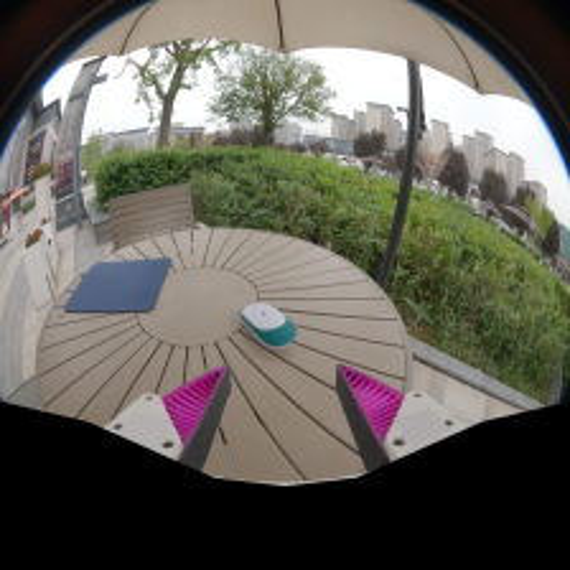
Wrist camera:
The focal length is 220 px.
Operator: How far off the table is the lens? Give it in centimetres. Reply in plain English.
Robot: The camera is at 25.0 cm.
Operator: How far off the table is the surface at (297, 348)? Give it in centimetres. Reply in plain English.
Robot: Its height is 0.0 cm.
